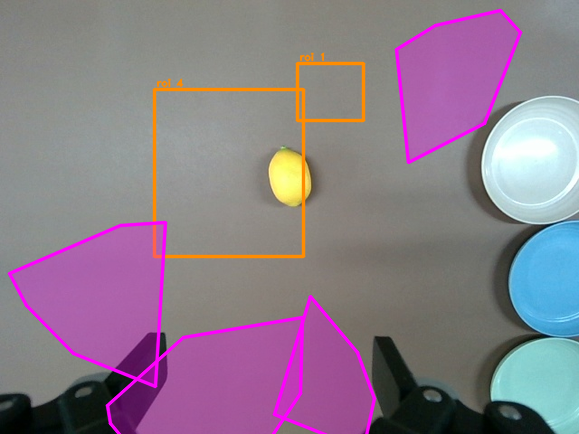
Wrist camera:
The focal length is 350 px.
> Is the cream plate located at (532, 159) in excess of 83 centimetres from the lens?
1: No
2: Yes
1: No
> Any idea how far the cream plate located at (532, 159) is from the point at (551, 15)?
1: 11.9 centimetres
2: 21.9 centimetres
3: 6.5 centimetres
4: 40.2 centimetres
2: 21.9 centimetres
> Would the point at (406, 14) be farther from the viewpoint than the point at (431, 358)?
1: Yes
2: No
2: No
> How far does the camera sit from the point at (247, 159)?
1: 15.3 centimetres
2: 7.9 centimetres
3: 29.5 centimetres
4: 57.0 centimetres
4: 57.0 centimetres
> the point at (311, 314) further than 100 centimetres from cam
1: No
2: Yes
1: No
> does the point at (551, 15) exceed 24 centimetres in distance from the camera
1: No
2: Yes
2: Yes
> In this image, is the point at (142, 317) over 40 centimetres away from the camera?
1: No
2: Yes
2: Yes
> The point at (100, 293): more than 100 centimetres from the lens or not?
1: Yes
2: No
2: No
